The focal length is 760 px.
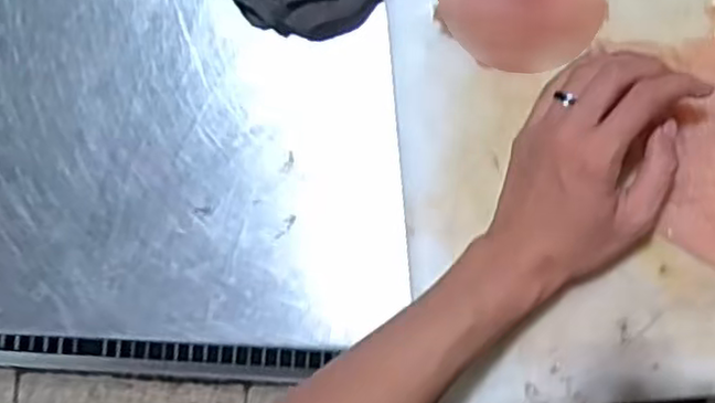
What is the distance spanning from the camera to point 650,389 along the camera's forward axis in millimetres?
460

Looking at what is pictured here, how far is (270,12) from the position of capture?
48.2 centimetres

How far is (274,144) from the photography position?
1.680 ft

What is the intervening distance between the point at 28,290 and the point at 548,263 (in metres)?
0.338

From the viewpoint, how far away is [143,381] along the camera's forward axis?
1.433 metres

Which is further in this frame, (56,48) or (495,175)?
(56,48)

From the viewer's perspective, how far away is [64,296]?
0.533 meters

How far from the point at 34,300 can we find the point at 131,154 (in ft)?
0.369

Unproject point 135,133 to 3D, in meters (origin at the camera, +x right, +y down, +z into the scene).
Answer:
(-0.144, -0.046, 0.525)

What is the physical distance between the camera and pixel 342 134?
51.8 centimetres

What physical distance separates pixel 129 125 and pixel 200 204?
71 millimetres

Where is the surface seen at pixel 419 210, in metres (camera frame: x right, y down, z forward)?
(0.040, 0.005, 0.487)

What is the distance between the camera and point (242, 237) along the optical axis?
1.692 feet

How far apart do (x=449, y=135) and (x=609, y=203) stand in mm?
122

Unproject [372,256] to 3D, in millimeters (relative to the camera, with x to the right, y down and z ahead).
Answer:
(11, 37, 519)

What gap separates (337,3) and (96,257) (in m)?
0.228

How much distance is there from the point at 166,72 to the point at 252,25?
0.214 ft

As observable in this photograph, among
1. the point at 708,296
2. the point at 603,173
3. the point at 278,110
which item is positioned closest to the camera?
the point at 603,173

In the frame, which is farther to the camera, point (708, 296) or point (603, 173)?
point (708, 296)

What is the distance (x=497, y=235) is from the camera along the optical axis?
1.427 ft

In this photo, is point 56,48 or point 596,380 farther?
point 56,48

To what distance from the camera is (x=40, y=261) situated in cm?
53.5

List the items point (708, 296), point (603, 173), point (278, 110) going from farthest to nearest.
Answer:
point (278, 110) → point (708, 296) → point (603, 173)
